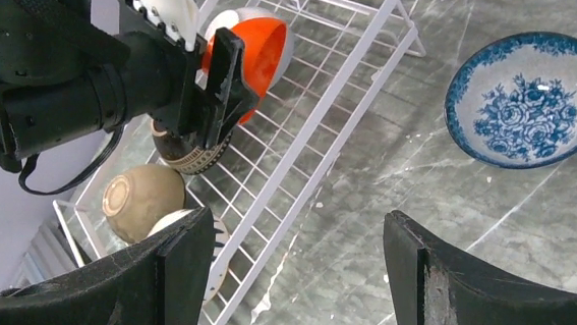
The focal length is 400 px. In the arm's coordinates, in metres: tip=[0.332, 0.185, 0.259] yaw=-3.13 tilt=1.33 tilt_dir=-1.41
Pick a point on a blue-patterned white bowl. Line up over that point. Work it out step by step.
Blue-patterned white bowl: at (531, 99)
Spot straight below the gripper: (463, 285)
Gap right in the picture ≈ 0.084 m
Gap up in the picture ≈ 0.152 m
Picture right, in the arm's axes = (cos(yaw), sin(yaw)) = (cos(-3.13), sin(-3.13)) = (-1.000, -0.012)
Picture up, in the arm's axes = (-sin(yaw), cos(yaw)) = (0.012, -1.000)
Move = gap right × picture right + gap up × picture up = 0.084 × (-1.000, -0.012) + 0.152 × (0.012, -1.000) = (-0.082, -0.153) m
Target = tip + move = (0.332, 0.185) + (-0.082, -0.153) = (0.250, 0.032) m
Distance to move = √((-0.082)² + (-0.153)²) = 0.174 m
Lined up before moving (within 0.02 m)? 0.174 ≥ 0.02, so no
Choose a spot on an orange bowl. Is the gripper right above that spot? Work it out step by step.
Orange bowl: at (264, 37)
Spot straight below the gripper: (463, 285)
Gap right in the picture ≈ -0.121 m
Gap up in the picture ≈ 0.222 m
Picture right, in the arm's axes = (cos(yaw), sin(yaw)) = (cos(-3.13), sin(-3.13)) = (-1.000, -0.012)
Picture up, in the arm's axes = (-sin(yaw), cos(yaw)) = (0.012, -1.000)
Move = gap right × picture right + gap up × picture up = -0.121 × (-1.000, -0.012) + 0.222 × (0.012, -1.000) = (0.124, -0.221) m
Target = tip + move = (0.332, 0.185) + (0.124, -0.221) = (0.456, -0.036) m
Distance to move = √(0.124² + (-0.221)²) = 0.253 m
Lined up (within 0.02 m)? 0.253 ≥ 0.02, so no
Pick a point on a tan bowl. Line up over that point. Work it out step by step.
Tan bowl: at (147, 193)
Spot straight below the gripper: (463, 285)
Gap right in the picture ≈ -0.327 m
Gap up in the picture ≈ 0.117 m
Picture right, in the arm's axes = (cos(yaw), sin(yaw)) = (cos(-3.13), sin(-3.13)) = (-1.000, -0.012)
Picture up, in the arm's axes = (-sin(yaw), cos(yaw)) = (0.012, -1.000)
Move = gap right × picture right + gap up × picture up = -0.327 × (-1.000, -0.012) + 0.117 × (0.012, -1.000) = (0.328, -0.113) m
Target = tip + move = (0.332, 0.185) + (0.328, -0.113) = (0.660, 0.072) m
Distance to move = √(0.328² + (-0.113)²) = 0.347 m
Lined up before moving (within 0.02 m)? 0.347 ≥ 0.02, so no
